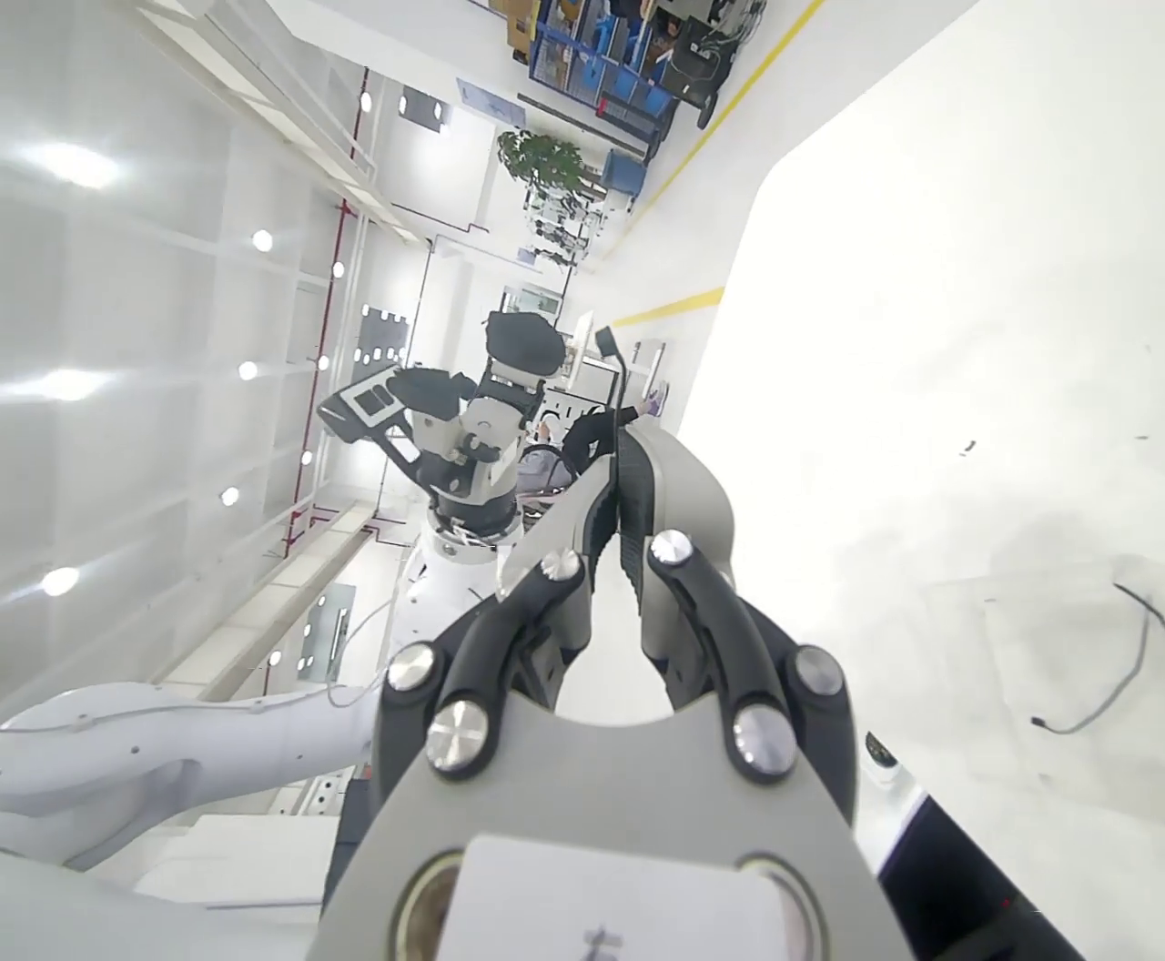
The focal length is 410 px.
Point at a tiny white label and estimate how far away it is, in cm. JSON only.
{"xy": [523, 899], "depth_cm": 4.4}
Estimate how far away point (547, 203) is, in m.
6.236
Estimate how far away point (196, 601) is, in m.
4.890
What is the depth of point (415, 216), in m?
6.702
